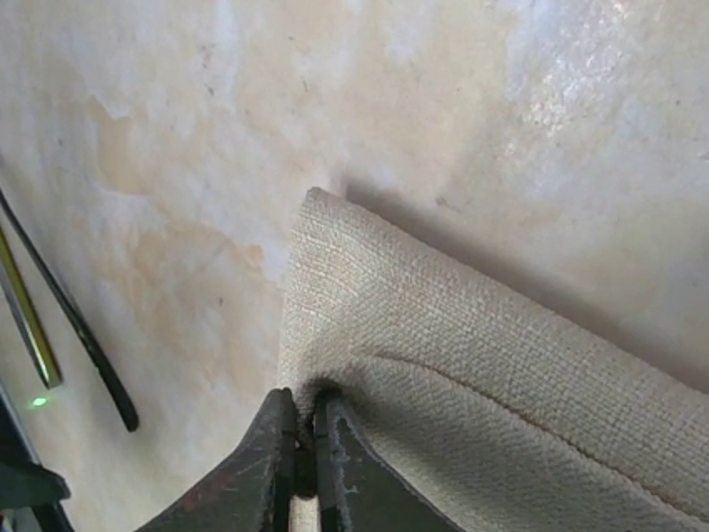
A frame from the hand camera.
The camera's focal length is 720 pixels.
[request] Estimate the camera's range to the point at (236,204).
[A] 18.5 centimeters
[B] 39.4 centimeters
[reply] [A]
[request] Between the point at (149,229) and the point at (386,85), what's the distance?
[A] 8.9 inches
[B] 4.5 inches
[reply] [B]
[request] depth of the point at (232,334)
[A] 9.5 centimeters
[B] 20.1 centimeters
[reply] [B]
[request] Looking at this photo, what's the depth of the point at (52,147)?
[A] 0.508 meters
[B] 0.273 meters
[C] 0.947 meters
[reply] [B]
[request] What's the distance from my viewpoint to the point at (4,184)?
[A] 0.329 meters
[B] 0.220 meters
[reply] [A]
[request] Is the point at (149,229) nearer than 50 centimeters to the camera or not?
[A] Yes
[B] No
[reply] [A]
